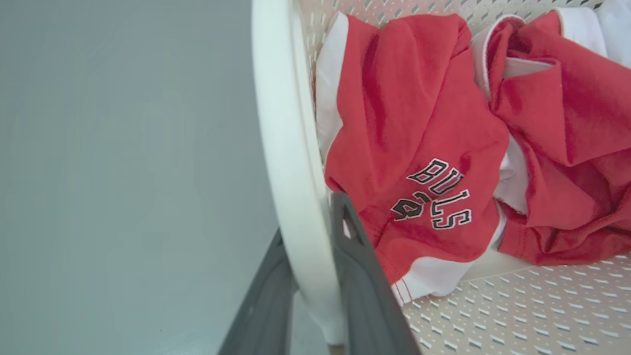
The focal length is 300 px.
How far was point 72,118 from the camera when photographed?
0.22 metres

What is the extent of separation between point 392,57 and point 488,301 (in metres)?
0.16

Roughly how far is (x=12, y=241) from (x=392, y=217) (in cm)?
27.3

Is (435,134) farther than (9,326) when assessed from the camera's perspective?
No

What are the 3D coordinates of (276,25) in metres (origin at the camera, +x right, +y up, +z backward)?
(-0.011, 0.041, -0.081)

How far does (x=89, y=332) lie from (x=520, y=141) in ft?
1.05

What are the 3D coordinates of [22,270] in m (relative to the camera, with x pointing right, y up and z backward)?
(-0.214, -0.068, -0.200)

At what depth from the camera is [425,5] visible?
0.19 metres

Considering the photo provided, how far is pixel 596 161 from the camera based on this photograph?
6.81 inches

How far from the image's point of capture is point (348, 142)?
0.503 ft

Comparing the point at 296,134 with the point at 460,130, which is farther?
the point at 460,130

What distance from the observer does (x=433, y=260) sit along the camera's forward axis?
0.574ft

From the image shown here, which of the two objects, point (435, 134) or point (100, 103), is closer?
point (435, 134)

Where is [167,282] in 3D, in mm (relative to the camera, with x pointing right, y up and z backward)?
(-109, -77, -211)

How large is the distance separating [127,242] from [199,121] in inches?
4.10

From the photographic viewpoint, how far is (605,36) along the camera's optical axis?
0.604 ft

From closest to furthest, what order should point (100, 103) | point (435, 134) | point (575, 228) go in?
point (435, 134) → point (575, 228) → point (100, 103)

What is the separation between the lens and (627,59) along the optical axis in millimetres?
179

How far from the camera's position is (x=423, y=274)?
0.17 metres

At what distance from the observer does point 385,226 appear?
19.1 cm

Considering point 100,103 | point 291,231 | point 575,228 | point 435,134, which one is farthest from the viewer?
point 100,103

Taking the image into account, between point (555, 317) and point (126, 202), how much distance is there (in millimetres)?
284

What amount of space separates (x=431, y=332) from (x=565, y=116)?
15.0 cm
